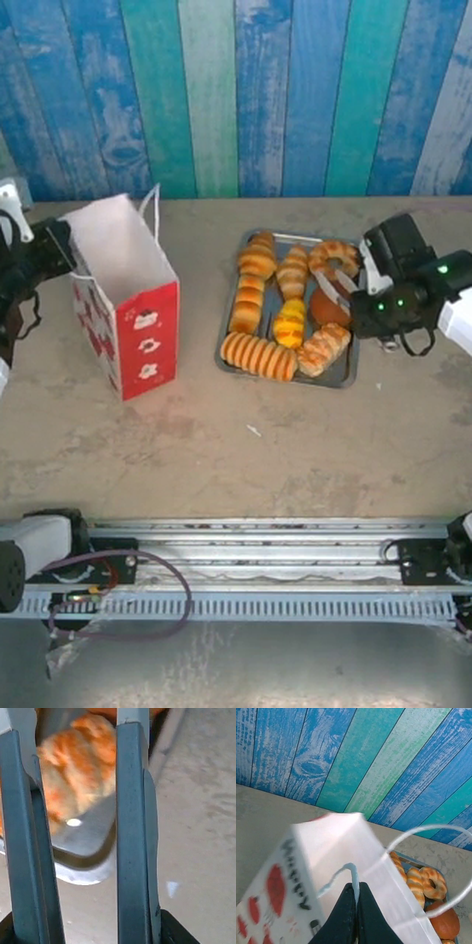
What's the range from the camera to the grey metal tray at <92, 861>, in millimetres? approximately 271 millimeters
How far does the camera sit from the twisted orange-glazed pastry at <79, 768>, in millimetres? approximately 221 millimeters
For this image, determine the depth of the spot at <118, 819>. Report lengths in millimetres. approximately 85 millimeters
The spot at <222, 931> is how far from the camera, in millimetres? approximately 278 millimeters
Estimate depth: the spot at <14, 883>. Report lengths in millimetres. approximately 81 millimeters
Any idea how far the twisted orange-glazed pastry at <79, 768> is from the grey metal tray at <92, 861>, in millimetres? approximately 84 millimeters
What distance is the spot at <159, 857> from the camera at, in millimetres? approximately 274 millimeters
